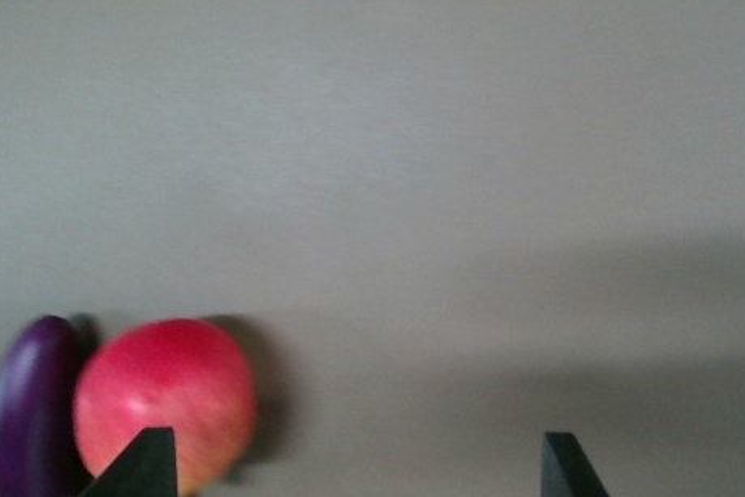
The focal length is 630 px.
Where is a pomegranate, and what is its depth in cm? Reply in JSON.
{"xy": [178, 373], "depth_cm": 25.6}
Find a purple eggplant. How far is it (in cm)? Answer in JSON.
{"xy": [31, 457], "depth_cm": 30.2}
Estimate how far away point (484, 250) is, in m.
0.285
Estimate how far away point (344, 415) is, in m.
0.304
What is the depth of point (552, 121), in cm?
27.6
